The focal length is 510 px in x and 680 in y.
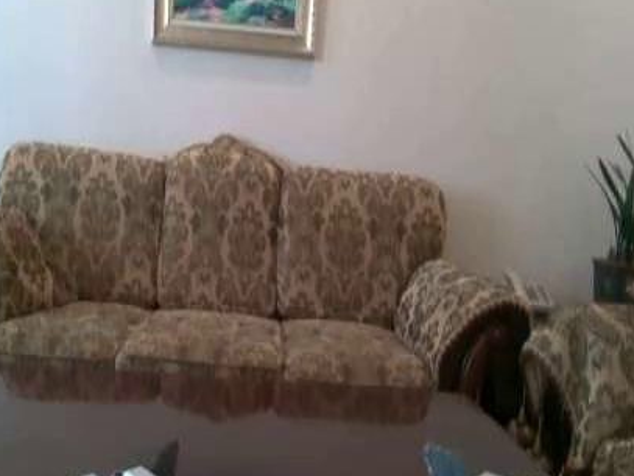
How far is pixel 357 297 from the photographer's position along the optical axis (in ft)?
7.479

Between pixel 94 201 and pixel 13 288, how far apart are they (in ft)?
1.702

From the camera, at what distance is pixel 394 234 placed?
2333 millimetres

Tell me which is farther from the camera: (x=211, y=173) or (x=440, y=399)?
(x=211, y=173)

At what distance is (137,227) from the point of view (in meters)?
2.222

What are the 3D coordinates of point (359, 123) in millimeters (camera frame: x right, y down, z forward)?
(204, -431, 2641)

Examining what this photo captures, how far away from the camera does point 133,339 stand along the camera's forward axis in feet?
5.615

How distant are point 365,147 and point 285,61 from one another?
51.4 centimetres

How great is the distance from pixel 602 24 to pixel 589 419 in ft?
6.114

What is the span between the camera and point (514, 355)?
5.859 feet

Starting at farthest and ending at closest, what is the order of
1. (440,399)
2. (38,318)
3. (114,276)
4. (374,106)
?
(374,106) → (114,276) → (38,318) → (440,399)

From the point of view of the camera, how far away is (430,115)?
2676mm

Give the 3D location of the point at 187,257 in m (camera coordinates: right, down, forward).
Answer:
(-0.584, 0.066, 2.235)

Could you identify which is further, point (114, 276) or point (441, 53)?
point (441, 53)

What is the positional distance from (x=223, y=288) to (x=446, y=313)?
3.166 feet

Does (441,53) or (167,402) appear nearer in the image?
(167,402)

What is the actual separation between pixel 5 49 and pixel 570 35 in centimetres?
283.1

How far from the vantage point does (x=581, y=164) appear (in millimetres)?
2766

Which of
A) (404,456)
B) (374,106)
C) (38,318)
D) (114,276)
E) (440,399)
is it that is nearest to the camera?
(404,456)

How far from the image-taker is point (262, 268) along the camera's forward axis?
2.277 metres

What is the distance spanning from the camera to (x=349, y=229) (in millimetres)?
2310

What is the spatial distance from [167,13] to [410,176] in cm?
132.2

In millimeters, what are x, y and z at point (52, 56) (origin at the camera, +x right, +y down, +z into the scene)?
(-1319, -678, 2452)
